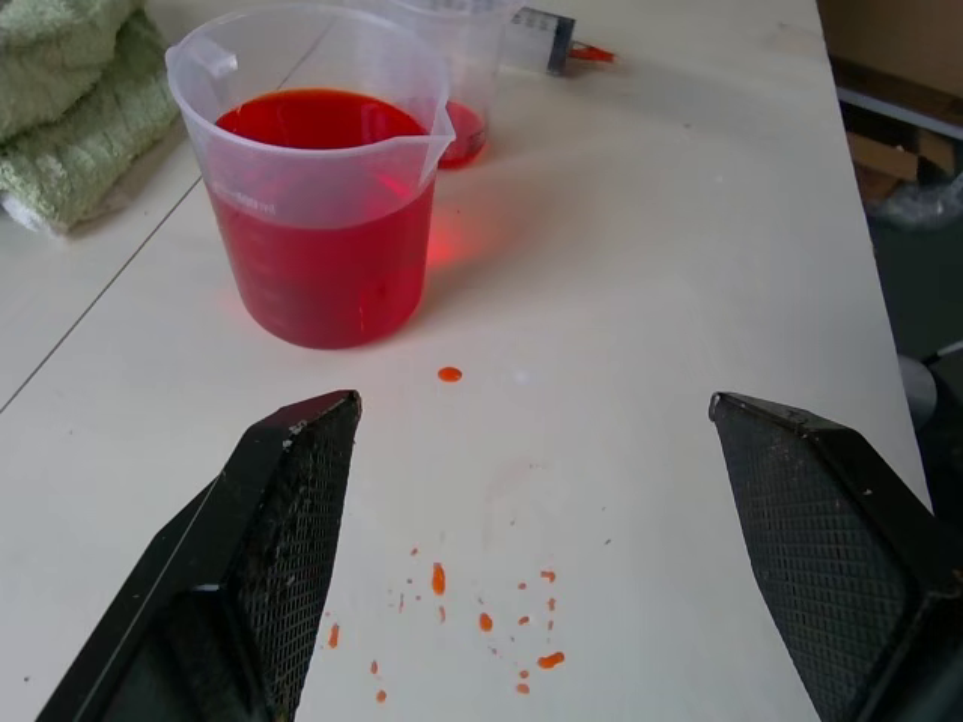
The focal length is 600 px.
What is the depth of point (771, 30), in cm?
52.8
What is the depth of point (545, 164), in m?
0.364
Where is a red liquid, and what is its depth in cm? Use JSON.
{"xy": [470, 124], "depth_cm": 33.6}
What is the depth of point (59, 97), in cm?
29.4
